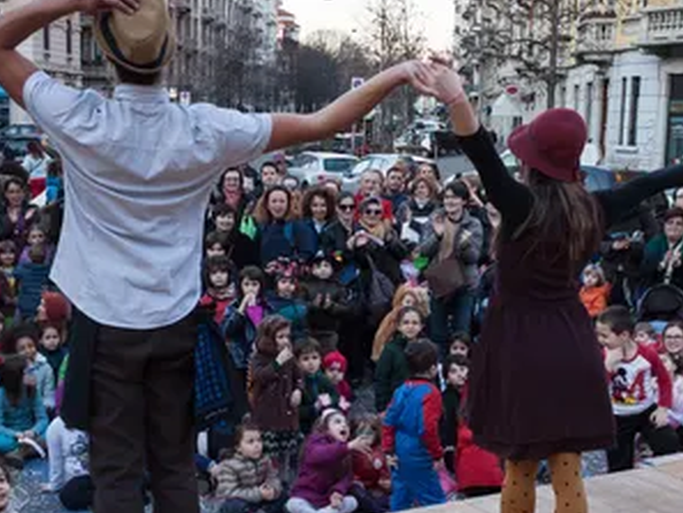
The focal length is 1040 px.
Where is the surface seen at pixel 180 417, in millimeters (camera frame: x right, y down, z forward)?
(-465, 465, 2981)

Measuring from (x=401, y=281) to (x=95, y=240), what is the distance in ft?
21.6

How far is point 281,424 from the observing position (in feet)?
23.2

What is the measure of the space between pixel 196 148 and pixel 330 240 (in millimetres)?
6226

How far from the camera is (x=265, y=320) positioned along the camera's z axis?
7.36 m

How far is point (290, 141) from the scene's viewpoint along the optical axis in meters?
3.14

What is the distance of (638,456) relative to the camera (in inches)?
290

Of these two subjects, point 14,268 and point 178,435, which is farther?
point 14,268

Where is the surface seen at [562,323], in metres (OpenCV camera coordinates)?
(0.72, 0.22, 3.44)

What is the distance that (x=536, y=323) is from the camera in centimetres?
344

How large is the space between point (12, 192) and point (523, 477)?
26.9ft

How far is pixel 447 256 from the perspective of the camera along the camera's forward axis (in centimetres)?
911

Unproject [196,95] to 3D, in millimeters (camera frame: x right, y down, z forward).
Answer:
(-7790, -8612, 56253)

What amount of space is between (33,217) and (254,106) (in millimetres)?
52826

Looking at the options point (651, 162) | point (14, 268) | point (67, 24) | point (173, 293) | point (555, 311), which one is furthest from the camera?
point (67, 24)

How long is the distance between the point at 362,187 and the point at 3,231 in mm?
3964

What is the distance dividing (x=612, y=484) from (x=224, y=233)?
5157 mm

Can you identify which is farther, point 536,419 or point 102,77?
point 102,77

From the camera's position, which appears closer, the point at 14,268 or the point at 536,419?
the point at 536,419

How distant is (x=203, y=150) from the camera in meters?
2.88

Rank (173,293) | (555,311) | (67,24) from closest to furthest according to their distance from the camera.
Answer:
(173,293)
(555,311)
(67,24)

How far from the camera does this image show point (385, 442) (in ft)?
22.1

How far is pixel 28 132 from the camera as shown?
37.6 m
